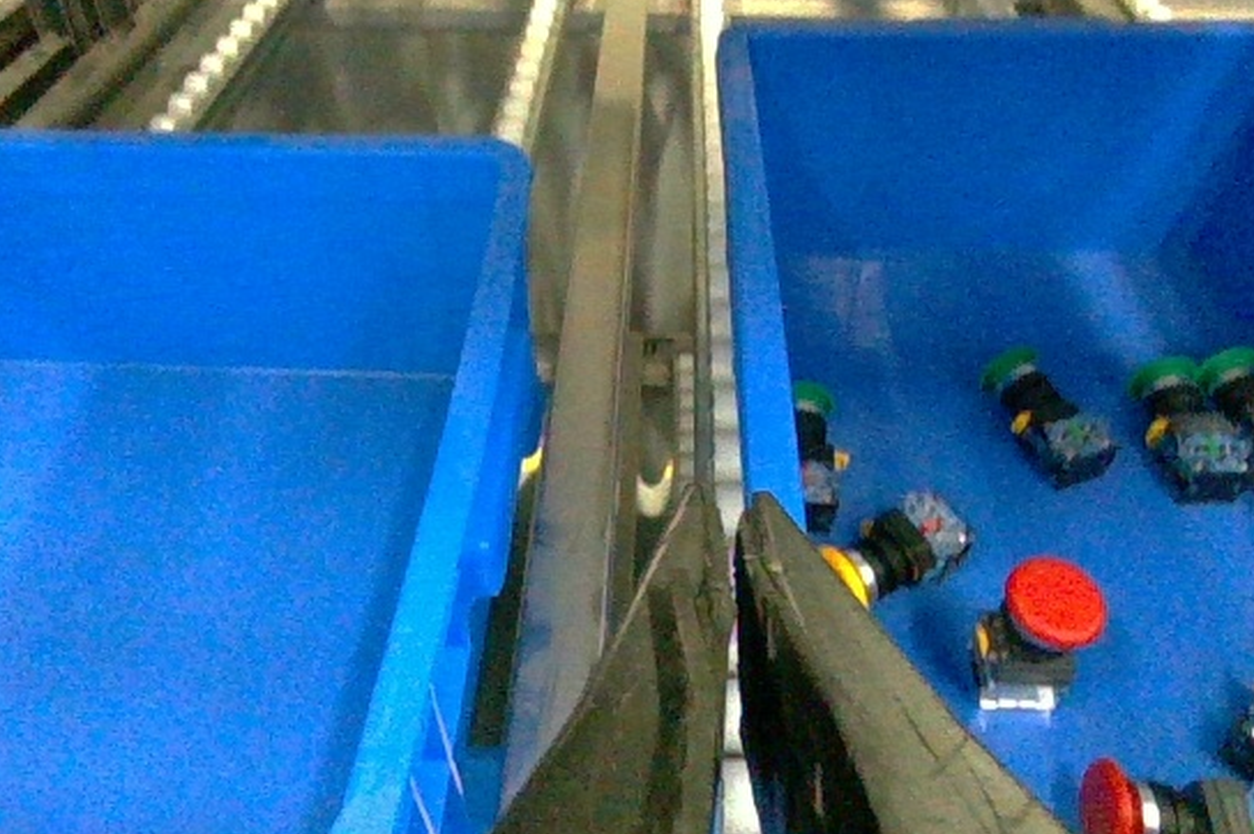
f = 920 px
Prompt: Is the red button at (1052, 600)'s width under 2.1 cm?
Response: No

